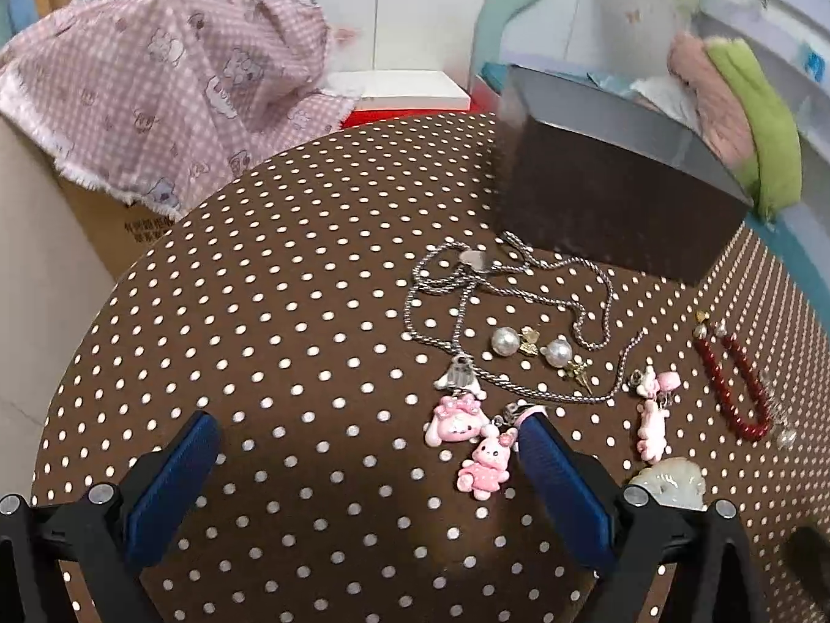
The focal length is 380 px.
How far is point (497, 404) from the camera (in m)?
0.131
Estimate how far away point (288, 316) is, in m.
0.153
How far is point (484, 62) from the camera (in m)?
1.166
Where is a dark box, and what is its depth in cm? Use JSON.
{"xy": [601, 176], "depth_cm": 13.8}
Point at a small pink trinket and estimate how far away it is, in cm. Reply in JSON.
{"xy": [458, 417], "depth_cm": 12.3}
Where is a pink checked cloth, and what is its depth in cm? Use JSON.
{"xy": [152, 96], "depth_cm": 51.0}
